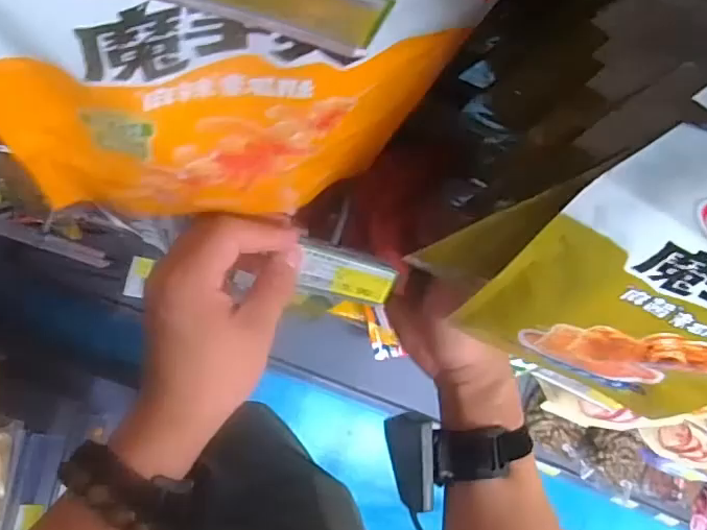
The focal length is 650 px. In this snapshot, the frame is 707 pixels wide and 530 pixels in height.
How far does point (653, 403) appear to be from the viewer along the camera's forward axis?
37.4cm

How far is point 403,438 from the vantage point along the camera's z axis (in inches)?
17.60

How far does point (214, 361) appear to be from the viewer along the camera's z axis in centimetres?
36.6

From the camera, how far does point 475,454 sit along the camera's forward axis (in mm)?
426

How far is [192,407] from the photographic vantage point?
36.2 cm

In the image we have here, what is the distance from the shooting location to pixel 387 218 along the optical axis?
0.40 meters
